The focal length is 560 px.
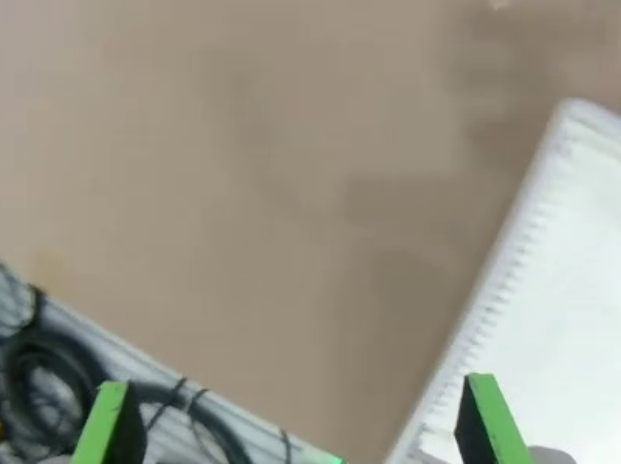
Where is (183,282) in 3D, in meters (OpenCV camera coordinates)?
(-0.098, 0.038, 0.426)

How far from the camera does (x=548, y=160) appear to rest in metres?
0.308

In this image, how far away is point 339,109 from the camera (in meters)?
0.347

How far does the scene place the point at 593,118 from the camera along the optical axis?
23.8cm

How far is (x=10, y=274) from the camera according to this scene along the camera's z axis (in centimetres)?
69.8

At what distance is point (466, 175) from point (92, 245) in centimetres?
30.2

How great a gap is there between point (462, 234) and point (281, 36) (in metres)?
0.171

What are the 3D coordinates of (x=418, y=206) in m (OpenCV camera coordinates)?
(0.068, -0.016, 0.350)

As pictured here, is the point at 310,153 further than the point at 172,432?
No

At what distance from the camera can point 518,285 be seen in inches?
13.13

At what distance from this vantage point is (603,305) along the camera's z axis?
32.4 cm

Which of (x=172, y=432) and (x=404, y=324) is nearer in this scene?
(x=404, y=324)

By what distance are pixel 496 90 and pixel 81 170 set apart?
0.316 meters

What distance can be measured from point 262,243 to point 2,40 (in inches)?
11.49

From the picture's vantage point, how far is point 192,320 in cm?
43.4

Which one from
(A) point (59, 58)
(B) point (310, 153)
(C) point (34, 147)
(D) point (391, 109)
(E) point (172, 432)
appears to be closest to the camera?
(D) point (391, 109)

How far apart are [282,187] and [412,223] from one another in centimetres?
9.0

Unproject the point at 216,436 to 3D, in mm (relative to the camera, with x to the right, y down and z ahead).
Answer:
(-117, 247, 646)

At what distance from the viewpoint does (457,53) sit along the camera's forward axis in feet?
1.031

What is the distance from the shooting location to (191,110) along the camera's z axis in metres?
0.380

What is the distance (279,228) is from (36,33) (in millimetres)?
259

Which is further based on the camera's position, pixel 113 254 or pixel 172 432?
pixel 172 432

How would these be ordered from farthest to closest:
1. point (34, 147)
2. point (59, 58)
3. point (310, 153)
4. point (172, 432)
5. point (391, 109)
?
point (172, 432)
point (34, 147)
point (59, 58)
point (310, 153)
point (391, 109)
